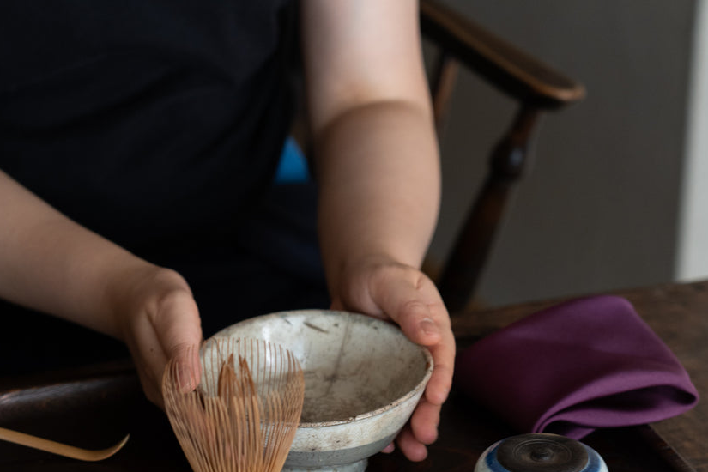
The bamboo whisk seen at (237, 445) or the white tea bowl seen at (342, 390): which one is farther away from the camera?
white tea bowl

